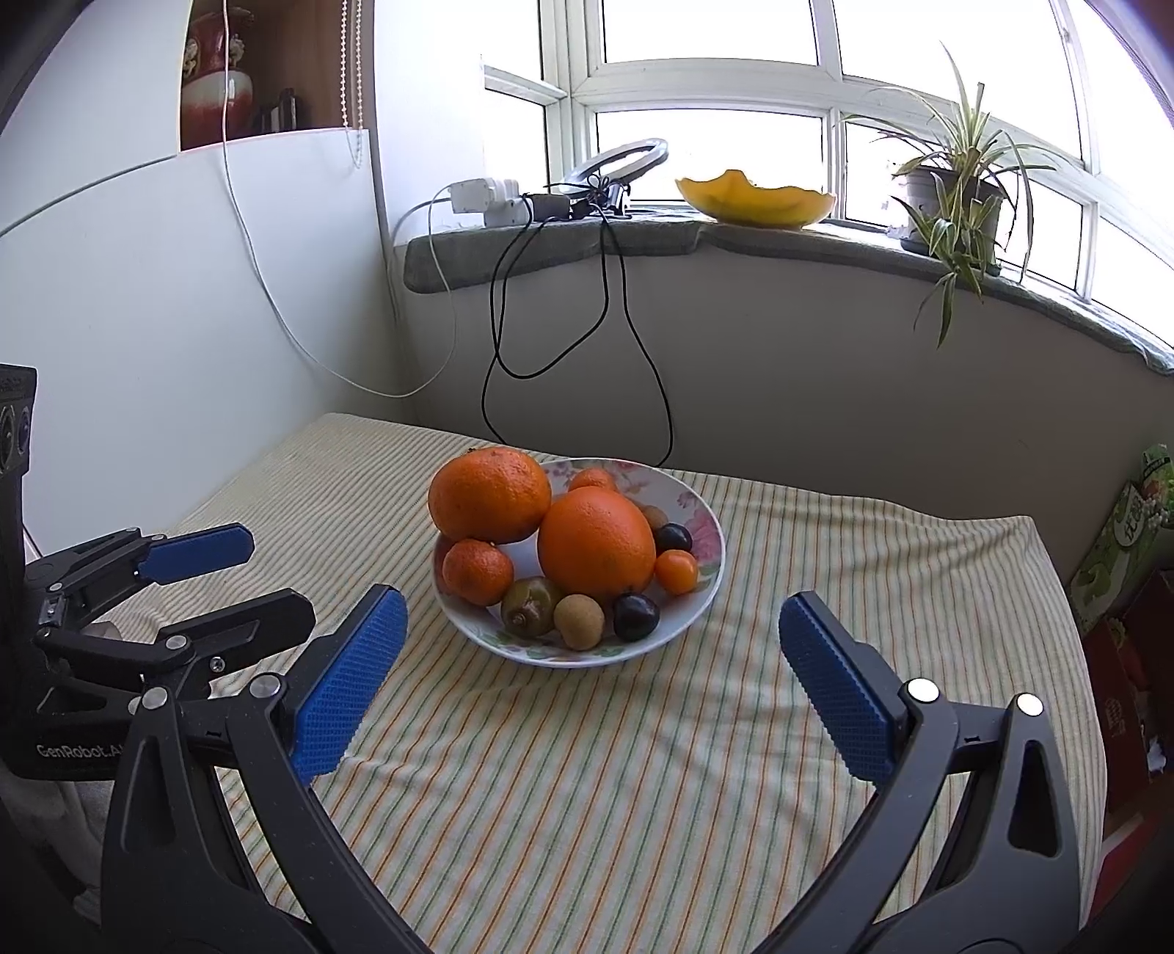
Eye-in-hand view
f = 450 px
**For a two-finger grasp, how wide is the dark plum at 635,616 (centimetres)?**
2.3

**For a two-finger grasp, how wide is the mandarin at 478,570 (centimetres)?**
3.9

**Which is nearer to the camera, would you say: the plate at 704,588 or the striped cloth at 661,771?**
striped cloth

